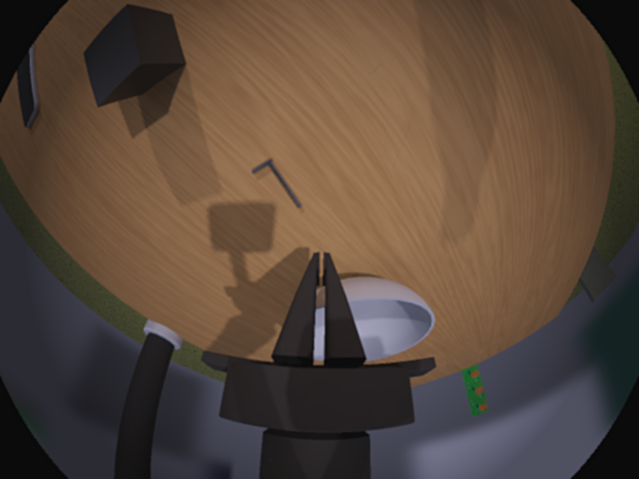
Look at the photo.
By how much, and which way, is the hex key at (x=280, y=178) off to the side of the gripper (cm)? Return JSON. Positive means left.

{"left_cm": 2.8}

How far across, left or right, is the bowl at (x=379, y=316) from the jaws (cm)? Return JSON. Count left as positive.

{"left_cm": -7.1}

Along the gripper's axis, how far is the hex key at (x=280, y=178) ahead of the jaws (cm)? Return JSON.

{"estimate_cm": 3.2}

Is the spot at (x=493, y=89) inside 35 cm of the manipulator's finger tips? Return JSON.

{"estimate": true}

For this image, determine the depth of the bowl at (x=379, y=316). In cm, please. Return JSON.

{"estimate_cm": 24.2}

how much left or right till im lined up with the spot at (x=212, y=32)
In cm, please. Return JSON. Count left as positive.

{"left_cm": 6.6}

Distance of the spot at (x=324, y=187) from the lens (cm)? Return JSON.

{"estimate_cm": 14.5}

